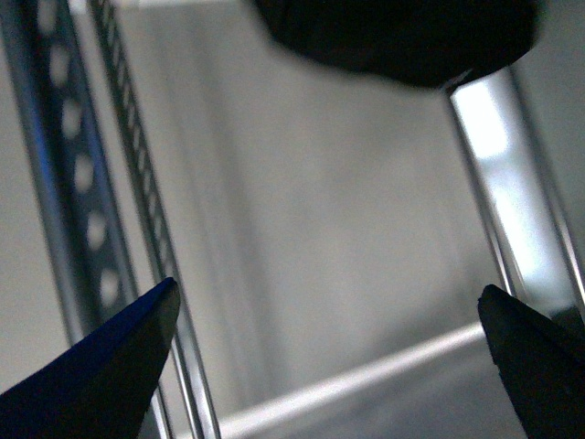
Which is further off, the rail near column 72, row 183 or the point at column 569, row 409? The rail near column 72, row 183 is the farther one.
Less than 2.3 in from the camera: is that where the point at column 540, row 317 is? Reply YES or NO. NO
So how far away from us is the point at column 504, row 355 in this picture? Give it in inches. 3.5 in from the camera.
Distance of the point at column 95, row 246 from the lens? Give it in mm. Depth: 298 mm.
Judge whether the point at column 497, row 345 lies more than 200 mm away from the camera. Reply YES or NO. NO
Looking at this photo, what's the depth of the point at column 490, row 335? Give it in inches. I'd say 3.7 in.
